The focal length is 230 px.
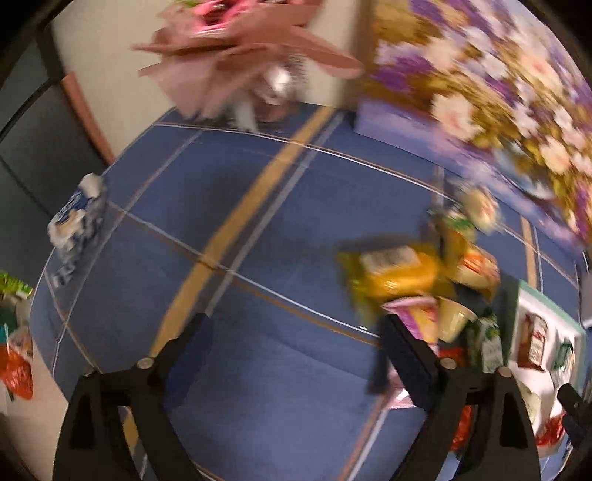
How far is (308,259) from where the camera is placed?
0.795ft

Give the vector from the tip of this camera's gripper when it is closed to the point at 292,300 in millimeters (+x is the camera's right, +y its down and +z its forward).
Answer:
(-2, 12, 93)

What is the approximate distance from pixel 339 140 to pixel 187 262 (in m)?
0.29

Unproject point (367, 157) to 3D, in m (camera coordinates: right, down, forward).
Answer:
(0.110, -0.147, 0.314)

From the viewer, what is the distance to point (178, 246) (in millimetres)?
258

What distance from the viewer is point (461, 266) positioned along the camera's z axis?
0.18 metres

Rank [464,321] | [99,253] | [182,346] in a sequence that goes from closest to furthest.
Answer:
1. [182,346]
2. [464,321]
3. [99,253]

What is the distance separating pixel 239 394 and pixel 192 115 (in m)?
0.35

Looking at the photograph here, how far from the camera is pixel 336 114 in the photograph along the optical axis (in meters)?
0.38

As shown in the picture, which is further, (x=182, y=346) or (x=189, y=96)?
(x=189, y=96)

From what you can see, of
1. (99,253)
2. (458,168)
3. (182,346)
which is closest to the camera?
(182,346)

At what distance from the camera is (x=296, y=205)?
10.86 inches

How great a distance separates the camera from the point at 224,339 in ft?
0.68

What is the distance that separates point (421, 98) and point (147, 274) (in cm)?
45.7

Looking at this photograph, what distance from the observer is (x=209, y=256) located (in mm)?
250

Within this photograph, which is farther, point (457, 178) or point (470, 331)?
point (457, 178)

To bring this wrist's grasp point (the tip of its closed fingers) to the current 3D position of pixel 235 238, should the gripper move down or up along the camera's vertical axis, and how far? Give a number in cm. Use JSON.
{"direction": "up", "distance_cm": 5.3}

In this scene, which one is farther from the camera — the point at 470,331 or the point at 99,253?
the point at 99,253

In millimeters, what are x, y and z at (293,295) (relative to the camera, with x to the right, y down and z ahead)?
(-1, 42, 226)

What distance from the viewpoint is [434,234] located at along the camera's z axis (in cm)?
24.9

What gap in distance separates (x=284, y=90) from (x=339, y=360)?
31.1cm

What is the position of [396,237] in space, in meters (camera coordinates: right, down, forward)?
(0.120, -0.020, 0.250)

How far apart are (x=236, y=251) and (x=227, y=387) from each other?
0.483ft

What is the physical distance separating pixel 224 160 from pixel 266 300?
0.761 ft

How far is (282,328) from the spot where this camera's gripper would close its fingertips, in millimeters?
90

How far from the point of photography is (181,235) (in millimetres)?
265

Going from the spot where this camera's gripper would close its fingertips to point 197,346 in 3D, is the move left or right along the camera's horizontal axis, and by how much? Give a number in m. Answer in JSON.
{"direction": "left", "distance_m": 0.041}
